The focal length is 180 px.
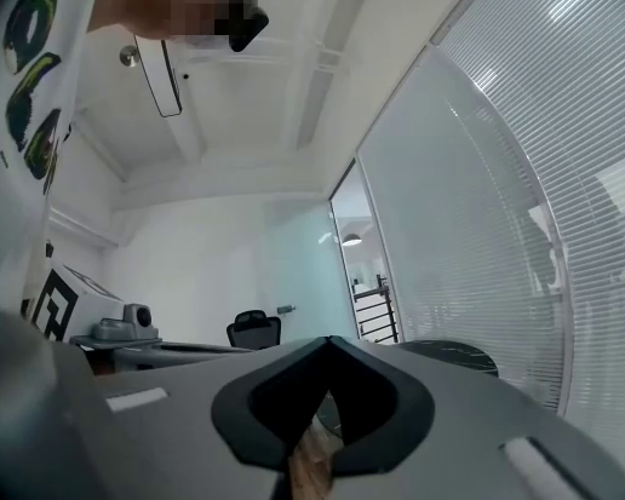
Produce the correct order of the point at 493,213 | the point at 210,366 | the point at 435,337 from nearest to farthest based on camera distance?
the point at 210,366, the point at 493,213, the point at 435,337

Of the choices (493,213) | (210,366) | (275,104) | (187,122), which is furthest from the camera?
(275,104)

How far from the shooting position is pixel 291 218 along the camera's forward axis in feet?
7.636

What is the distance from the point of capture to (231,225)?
215.2 centimetres

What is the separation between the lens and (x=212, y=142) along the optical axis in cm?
231.5

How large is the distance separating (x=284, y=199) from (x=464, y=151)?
6.787ft

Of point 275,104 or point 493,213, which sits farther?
point 275,104

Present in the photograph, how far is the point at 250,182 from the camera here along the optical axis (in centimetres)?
235.5

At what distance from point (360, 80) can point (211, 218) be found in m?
2.227

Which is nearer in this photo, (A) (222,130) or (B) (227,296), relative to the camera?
(B) (227,296)

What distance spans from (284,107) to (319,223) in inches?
65.83

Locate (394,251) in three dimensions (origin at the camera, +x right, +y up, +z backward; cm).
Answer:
(62.4, -1.0, -131.1)

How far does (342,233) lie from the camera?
267.5 cm

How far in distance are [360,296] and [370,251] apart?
2.377 feet

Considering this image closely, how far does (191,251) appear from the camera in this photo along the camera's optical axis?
197.9cm

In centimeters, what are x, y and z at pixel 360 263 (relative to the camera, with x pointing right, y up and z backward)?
(72.2, -20.4, -269.3)

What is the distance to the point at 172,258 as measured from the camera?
190.7cm

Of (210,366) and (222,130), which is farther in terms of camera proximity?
(222,130)

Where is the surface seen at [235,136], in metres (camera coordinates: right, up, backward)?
(-1.152, 1.651, -2.339)

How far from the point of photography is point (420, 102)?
32.26 inches

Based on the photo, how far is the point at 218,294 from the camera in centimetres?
193.1

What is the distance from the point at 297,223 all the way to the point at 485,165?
2004 mm

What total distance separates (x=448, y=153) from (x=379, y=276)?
2166 mm
